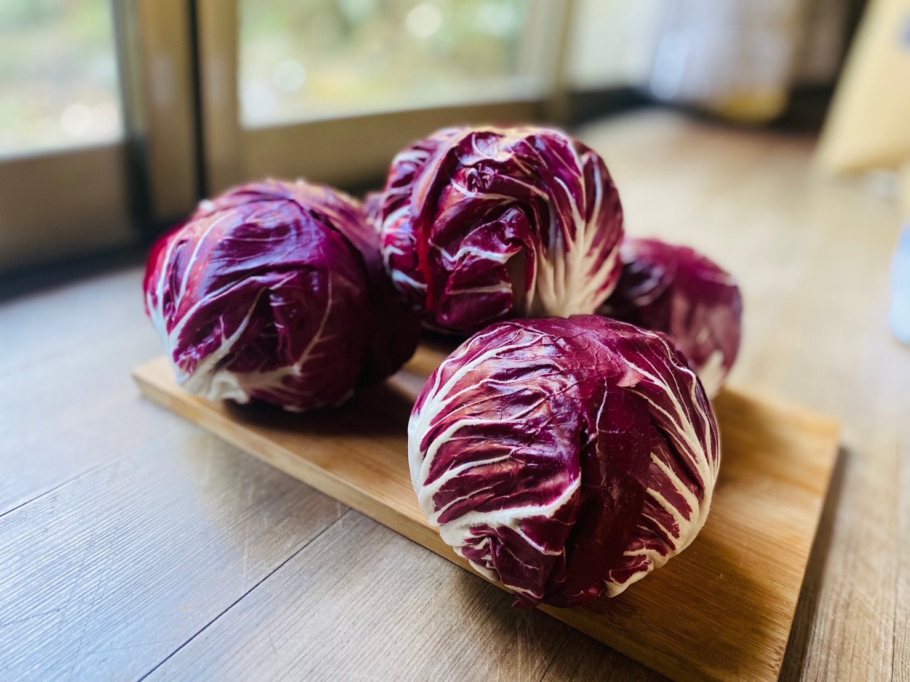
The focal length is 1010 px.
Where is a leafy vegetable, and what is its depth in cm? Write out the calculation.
Position in the image: (563, 455)
Opposite edges: (410, 447), (719, 463)
Apparent span = sqrt((719 - 410)^2 + (463 - 447)^2) = 309 px
True span ≈ 12.0 cm
Distance = focal length * true span / apparent span = 1010 * 12.0 / 309 = 39.2 cm
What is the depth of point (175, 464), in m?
0.496
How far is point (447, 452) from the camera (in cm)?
40.2
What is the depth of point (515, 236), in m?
0.440
